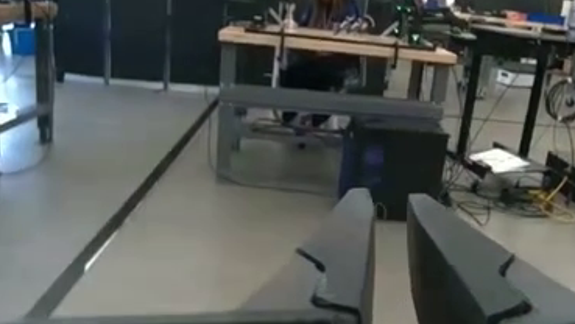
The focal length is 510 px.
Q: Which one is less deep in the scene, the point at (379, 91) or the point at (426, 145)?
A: point at (426, 145)
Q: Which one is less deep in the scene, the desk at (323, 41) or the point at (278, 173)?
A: desk at (323, 41)
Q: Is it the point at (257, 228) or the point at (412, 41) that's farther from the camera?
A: point at (412, 41)
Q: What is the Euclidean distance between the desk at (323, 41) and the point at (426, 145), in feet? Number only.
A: 2.4
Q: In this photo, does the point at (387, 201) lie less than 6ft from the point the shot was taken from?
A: no
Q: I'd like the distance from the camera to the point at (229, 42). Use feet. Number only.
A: 8.5
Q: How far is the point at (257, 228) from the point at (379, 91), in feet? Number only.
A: 3.8
